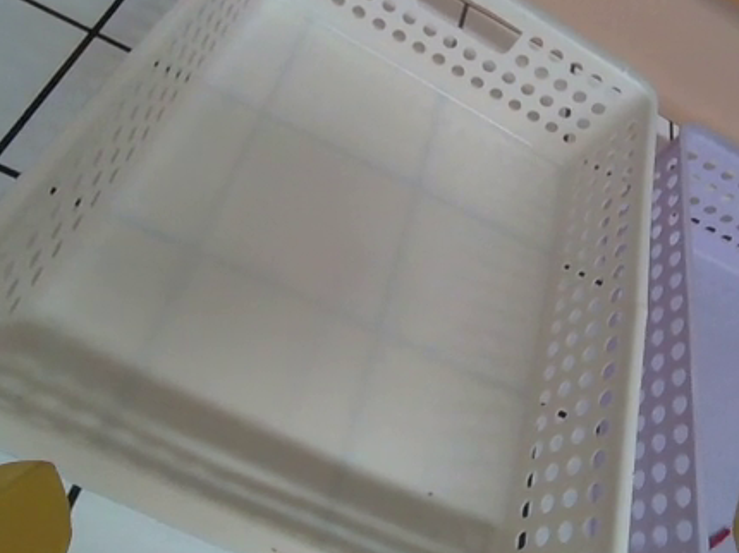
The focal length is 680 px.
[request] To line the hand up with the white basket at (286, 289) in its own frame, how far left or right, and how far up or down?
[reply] left: 5.5 cm, then down: 9.5 cm
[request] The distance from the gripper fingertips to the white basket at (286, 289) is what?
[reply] 25.0 cm
